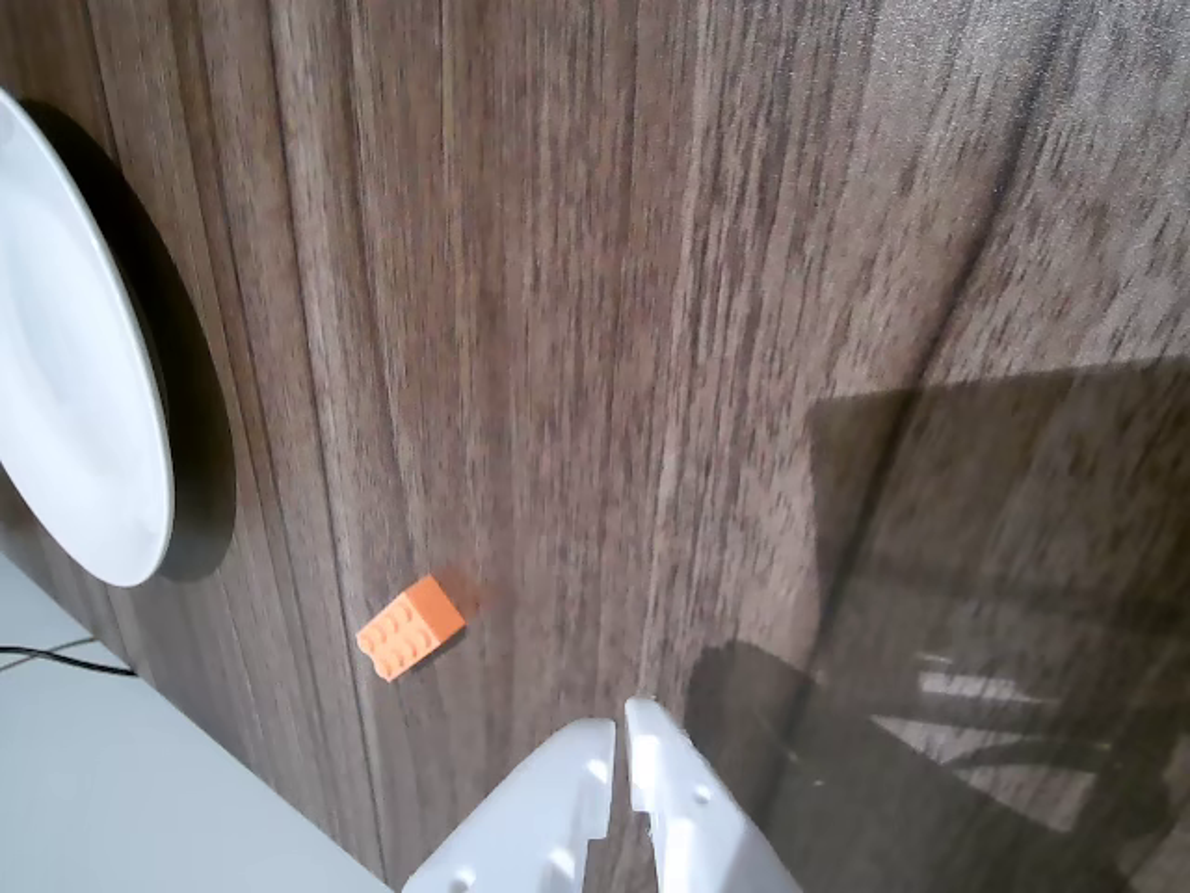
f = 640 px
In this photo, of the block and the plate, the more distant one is the plate.
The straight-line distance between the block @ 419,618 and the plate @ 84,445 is twenty-one centimetres.
